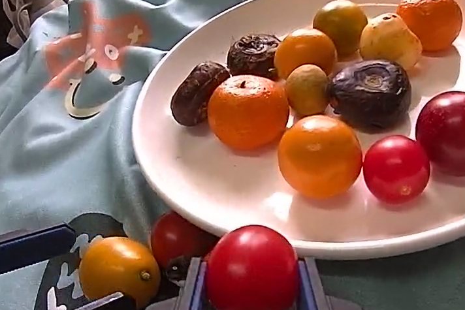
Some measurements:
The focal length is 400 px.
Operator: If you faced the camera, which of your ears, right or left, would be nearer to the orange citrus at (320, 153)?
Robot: Left
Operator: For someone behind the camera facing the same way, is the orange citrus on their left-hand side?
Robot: No
